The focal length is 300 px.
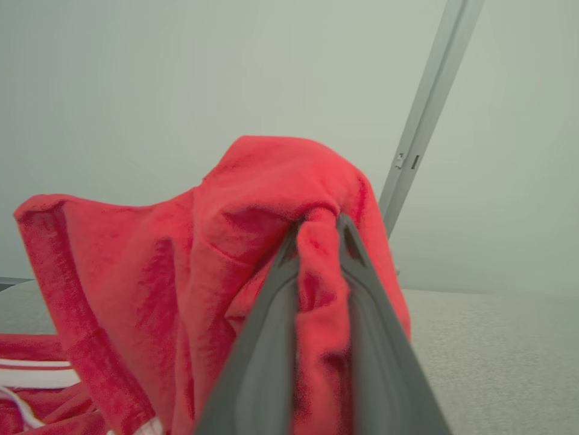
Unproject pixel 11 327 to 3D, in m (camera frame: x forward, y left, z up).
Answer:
(0.284, 0.259, -0.102)

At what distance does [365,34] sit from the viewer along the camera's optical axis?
41.4 centimetres

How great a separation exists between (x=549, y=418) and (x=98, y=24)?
705 millimetres

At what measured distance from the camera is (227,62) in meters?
0.42

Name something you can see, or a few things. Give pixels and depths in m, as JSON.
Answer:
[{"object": "plain pale wall", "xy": [108, 72], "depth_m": 0.409}]

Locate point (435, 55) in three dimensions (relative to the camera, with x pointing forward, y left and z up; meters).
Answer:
(0.438, -0.229, 0.255)

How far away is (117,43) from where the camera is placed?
390 millimetres

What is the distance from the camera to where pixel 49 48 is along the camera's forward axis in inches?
15.10

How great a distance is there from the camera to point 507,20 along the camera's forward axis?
1.378 feet

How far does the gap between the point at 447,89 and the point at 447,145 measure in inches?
4.16

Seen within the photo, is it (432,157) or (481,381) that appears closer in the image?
(481,381)

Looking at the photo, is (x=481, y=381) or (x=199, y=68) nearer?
(x=481, y=381)

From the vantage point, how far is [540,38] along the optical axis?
43.9cm

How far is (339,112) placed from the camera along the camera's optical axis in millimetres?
475

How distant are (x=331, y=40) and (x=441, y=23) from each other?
6.76 inches

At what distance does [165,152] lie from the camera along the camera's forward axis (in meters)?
0.48

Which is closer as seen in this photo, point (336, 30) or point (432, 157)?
point (336, 30)

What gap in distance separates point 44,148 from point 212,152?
250mm
